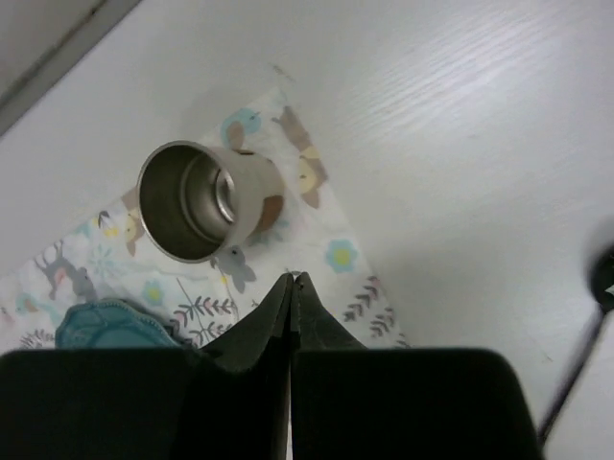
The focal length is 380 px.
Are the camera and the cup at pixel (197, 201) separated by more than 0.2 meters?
yes
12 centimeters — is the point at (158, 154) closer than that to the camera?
no
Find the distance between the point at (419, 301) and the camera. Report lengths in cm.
27.9 centimeters
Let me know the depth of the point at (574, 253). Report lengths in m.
0.241 meters
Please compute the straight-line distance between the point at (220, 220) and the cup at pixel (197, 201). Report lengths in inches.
1.0 inches
